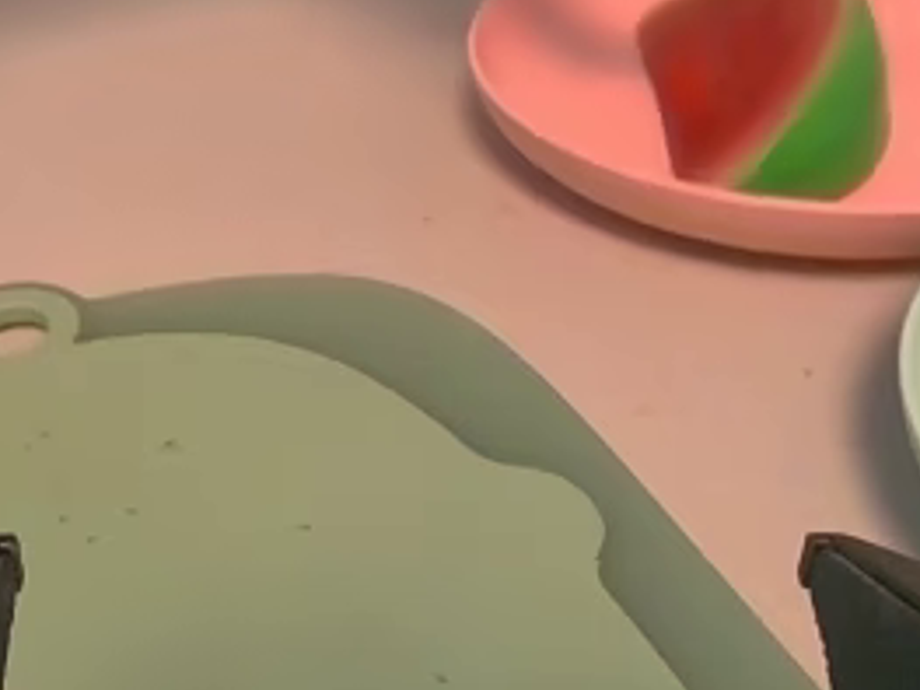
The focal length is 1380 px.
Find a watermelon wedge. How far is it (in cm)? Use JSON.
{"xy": [771, 71], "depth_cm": 36.7}
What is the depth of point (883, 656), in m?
0.11
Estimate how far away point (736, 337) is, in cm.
31.3
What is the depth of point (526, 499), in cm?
26.3
